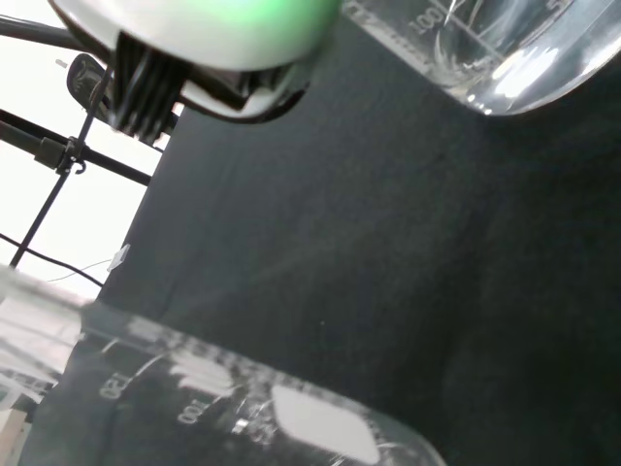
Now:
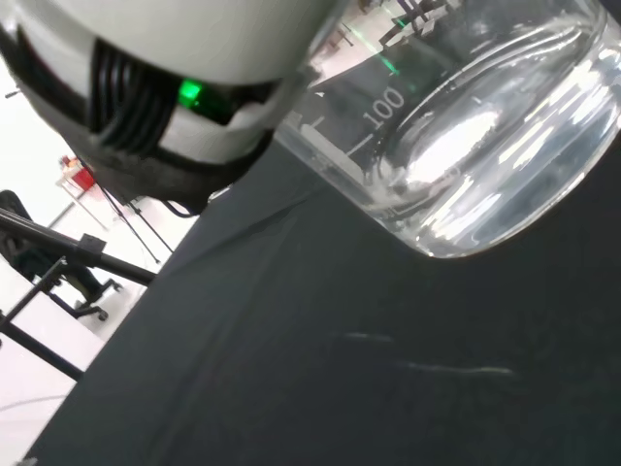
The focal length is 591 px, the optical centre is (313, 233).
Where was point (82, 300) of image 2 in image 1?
hidden
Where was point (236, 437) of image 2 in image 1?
[276, 148]
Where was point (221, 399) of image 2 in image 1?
[262, 125]
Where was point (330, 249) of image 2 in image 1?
out of view
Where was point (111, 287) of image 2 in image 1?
hidden
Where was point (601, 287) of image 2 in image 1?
out of view
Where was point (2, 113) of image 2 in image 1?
out of view
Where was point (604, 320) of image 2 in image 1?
out of view
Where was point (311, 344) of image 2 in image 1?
[341, 29]
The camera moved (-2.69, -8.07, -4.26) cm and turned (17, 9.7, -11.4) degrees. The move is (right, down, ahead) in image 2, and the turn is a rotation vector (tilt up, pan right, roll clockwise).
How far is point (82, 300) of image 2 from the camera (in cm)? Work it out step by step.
In image 1: hidden, so can't triangulate
Depth ≈ 349.6 cm
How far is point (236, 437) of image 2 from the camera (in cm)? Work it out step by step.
In image 1: (276, 148)
Lens distortion: small
With the camera's turn undone = (276, 148) rotated by (-17, -9.7, 11.4) degrees = (174, 308)
Shift in y = 308 - 437 = -129 px
Pixels from centre = 308 - 233 = 75 px
Depth = (focal length × move down - pixels from centre × move ahead) / shift = (591 × (-8.07) - 75 × (-4.26)) / (-129) = (-4769.37 - (-319.5)) / (-129) = -4449.87 / (-129) = 34.5 cm
